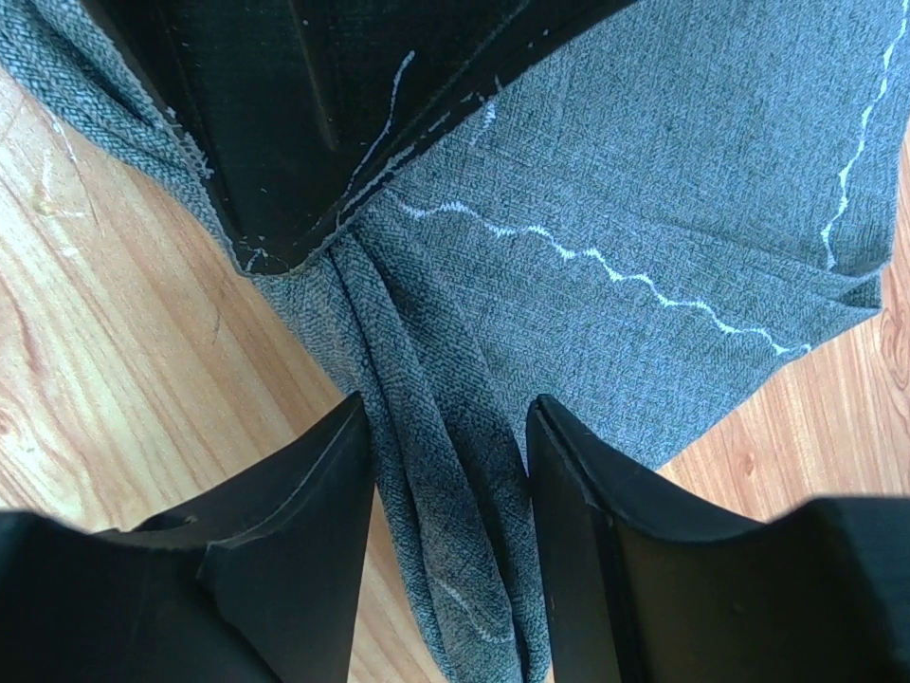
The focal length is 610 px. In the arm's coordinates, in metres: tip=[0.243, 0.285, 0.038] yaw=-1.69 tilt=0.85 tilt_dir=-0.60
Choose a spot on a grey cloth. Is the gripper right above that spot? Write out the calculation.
Grey cloth: at (622, 248)
Going straight down, the gripper lands at: (449, 409)
Error right in the image ~ 0.067 m
Error up in the image ~ 0.038 m
Image right, in the arm's axes = (cos(yaw), sin(yaw)) = (cos(-1.69), sin(-1.69)) = (-0.119, -0.993)
Image up, in the arm's axes = (-sin(yaw), cos(yaw)) = (0.993, -0.119)
Move = error right * image right + error up * image up = 0.067 * (-0.119, -0.993) + 0.038 * (0.993, -0.119) = (0.030, -0.071) m
New position = tip + move = (0.243, 0.285) + (0.030, -0.071) = (0.273, 0.214) m
Length of the move = sqrt(0.030**2 + (-0.071)**2) = 0.077 m
Lined up (within 0.02 m)? 0.077 >= 0.02, so no
